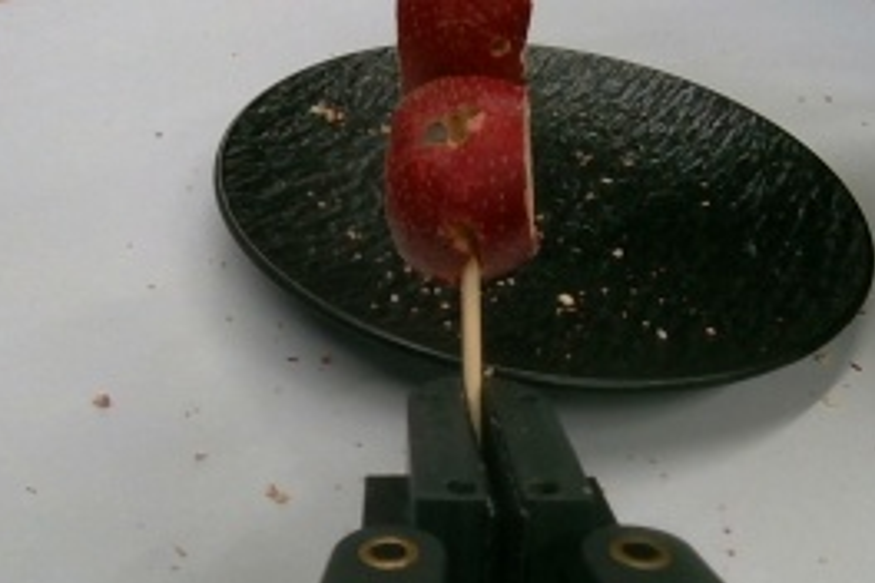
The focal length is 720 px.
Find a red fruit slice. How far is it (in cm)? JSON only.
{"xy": [459, 183], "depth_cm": 9.9}
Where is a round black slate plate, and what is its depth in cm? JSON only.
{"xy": [697, 273], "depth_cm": 22.1}
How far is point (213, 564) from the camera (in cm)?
15.4
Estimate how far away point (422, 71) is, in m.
0.11
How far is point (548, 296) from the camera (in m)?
0.21
